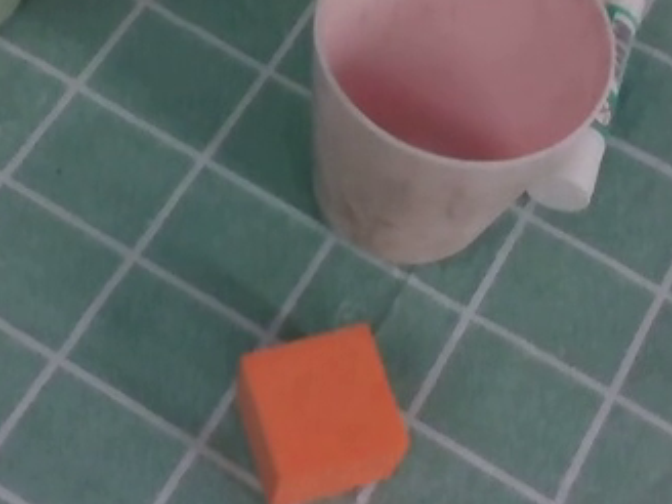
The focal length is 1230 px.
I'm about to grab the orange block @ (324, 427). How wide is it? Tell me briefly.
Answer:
The width of the orange block @ (324, 427) is 1.6 inches.
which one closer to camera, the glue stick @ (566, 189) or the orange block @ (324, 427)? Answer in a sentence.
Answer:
When the glue stick @ (566, 189) and the orange block @ (324, 427) are compared by distance to the camera, the closer is the orange block.
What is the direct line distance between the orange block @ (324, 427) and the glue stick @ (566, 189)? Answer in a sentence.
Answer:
Between the orange block @ (324, 427) and the glue stick @ (566, 189), the distance is 4.9 inches.
